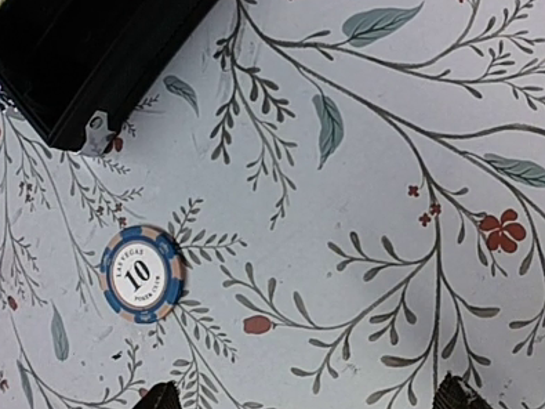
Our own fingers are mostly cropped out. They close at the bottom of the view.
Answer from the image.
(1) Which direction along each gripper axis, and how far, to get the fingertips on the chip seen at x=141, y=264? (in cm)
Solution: The TCP reaches the chip seen at x=141, y=264 after a tool-frame translation of 6.5 centimeters left, 2.5 centimeters down and 8.3 centimeters forward.
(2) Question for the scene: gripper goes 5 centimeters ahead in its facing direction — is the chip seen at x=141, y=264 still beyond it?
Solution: yes
